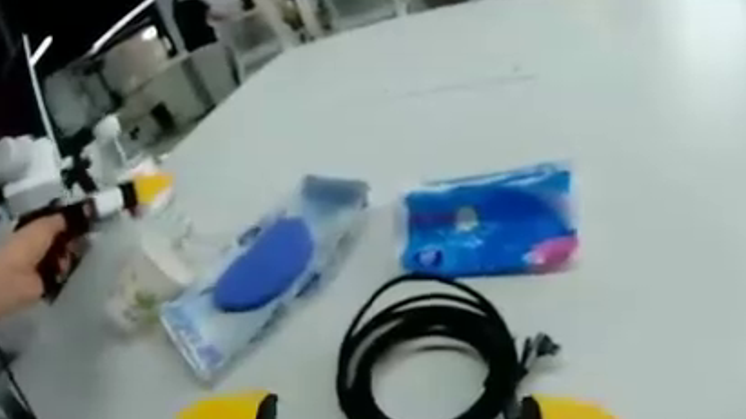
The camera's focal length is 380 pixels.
1. Starting above the blister pack, does the gripper need to move left in the image to reach the blue packet at x=489, y=218?
no
2. Answer true or false: the blister pack is to the left of the blue packet at x=489, y=218.
true
